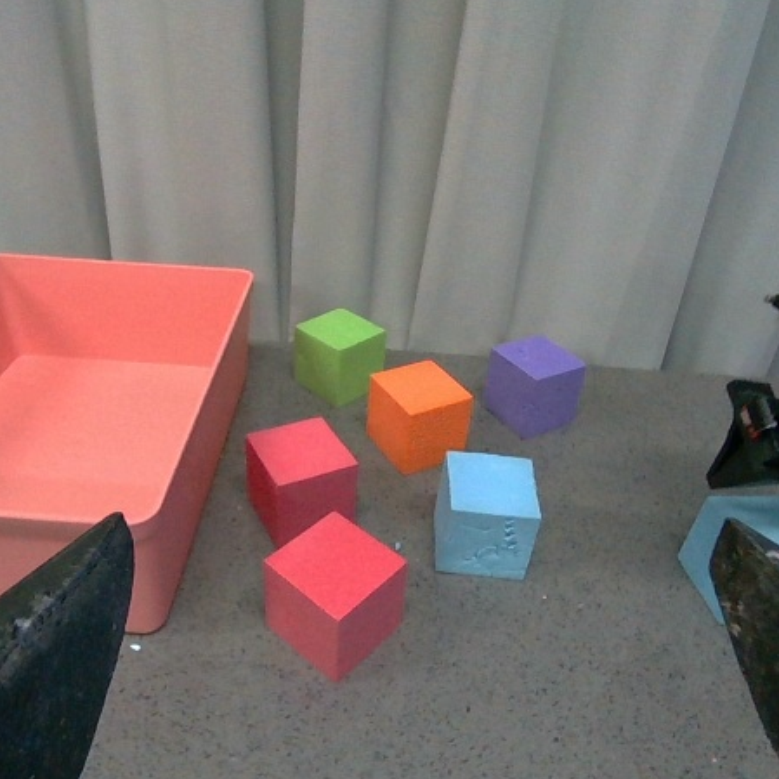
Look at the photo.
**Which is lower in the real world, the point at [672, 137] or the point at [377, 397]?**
the point at [377, 397]

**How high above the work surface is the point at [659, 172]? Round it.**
about 20 centimeters

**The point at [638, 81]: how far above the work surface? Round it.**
about 27 centimeters

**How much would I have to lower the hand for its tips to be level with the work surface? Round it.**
about 27 centimeters

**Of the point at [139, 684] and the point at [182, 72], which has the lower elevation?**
the point at [139, 684]

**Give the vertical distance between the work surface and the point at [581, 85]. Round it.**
about 27 centimeters

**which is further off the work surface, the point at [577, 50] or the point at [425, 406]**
the point at [577, 50]

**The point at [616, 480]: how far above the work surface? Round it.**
about 0 centimeters

